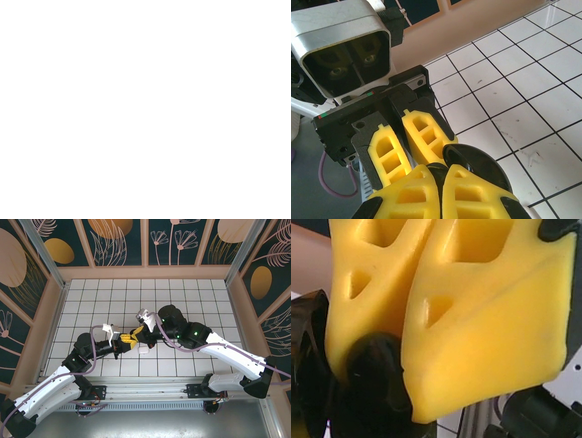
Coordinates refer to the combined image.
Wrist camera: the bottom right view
1. Estimate, in the real 3D scene, the distance from point (410, 398) to point (471, 351).
0.5 inches
2. Based on this photo, what's the distance between point (365, 242) and point (335, 374)?
1.1 inches
3. Tell me the distance from the viewpoint to point (497, 373).
3.0 inches
4. Estimate how far from the lens point (519, 388) is.
3.3 inches
5. dist point (497, 373) to point (519, 388)?
0.4 inches
